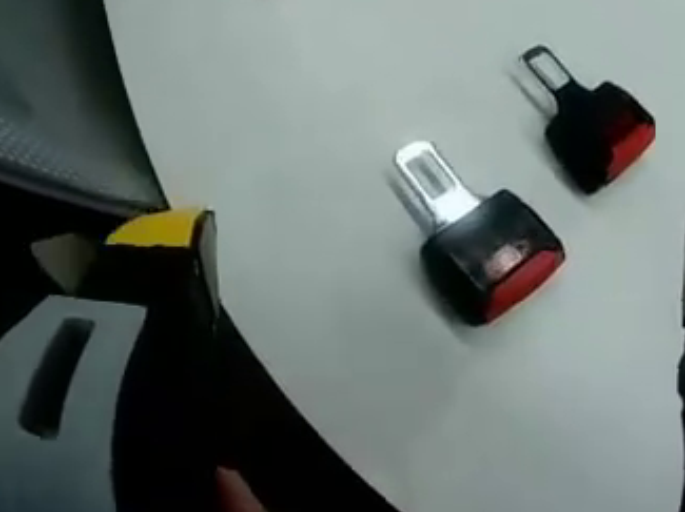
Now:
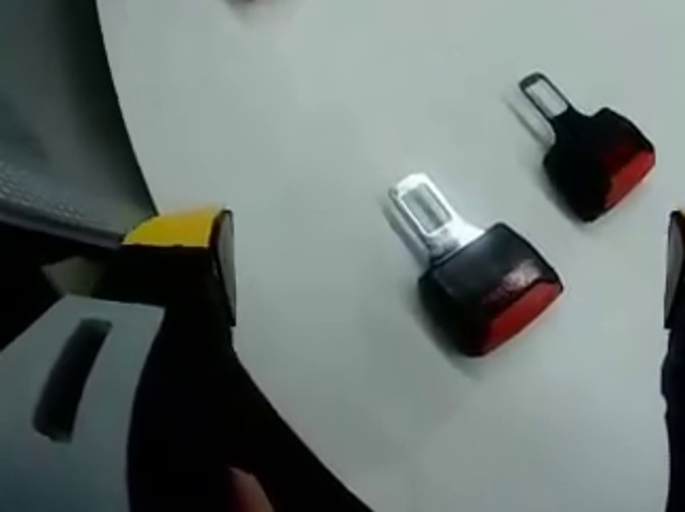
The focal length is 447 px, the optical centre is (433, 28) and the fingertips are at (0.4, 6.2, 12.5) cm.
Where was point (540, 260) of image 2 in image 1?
[544, 227]
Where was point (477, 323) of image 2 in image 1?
[480, 291]
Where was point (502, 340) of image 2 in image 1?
[505, 308]
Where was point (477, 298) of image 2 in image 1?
[480, 266]
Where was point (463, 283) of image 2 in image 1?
[466, 250]
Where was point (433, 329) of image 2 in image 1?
[435, 298]
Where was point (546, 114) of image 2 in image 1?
[549, 86]
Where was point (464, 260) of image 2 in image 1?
[467, 227]
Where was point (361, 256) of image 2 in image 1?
[363, 223]
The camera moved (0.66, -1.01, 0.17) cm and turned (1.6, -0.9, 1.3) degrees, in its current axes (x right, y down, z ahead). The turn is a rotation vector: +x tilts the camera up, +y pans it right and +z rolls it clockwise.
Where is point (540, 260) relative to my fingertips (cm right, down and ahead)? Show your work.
In image 1: (544, 227)
Lens distortion: too large to triangulate
Depth by eye ≈ 17.1 cm
Right of the camera ≈ 4.6 cm
Down from the camera ≈ 10.0 cm
Offset = (right, down, depth) − fingertips = (4.6, 10.0, 17.1) − (0.4, 6.2, 12.5) = (4.2, 3.8, 4.6) cm
Is that point where the fingertips would close? no
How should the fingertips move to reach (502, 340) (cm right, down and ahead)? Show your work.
In image 1: (505, 308)
Lens distortion: large, but it mostly cancels out here
Without the rotation = (505, 308) rotated by (-1.6, 0.9, -1.3) degrees = (520, 325)
Parallax in x = 520 − 502 = 18 px
Pixels from centre = 520 − 433 = 87 px
Depth = (focal length × move right − pixels from centre × move ahead) / parallax = (447 × 0.66 − 87 × 0.17) / 18 = (295.02 − 14.79) / 18 = 280.23 / 18 = 15.6 cm
Right of the camera ≈ 3.0 cm
Down from the camera ≈ 13.4 cm
Offset = (right, down, depth) − fingertips = (3.0, 13.4, 15.6) − (0.4, 6.2, 12.5) = (2.6, 7.2, 3.1) cm
Is that point where the fingertips would close? no
